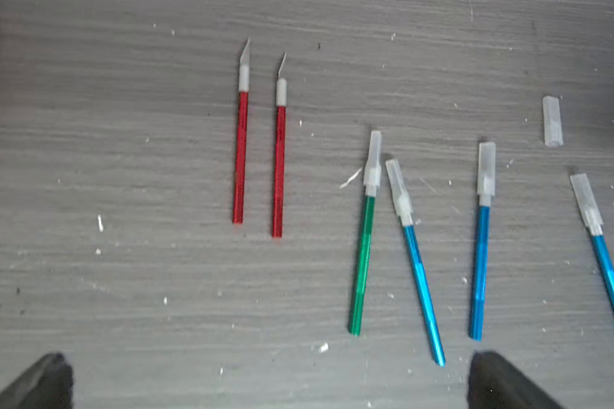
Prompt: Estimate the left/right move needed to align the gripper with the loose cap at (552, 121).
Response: 0.248 metres right

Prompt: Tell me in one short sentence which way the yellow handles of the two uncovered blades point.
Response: The handles of the two uncovered blades are red, not yellow, and they point toward the bottom of the photo.

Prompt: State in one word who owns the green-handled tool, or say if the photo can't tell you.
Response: Unknown

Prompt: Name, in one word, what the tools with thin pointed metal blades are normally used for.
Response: Cutting

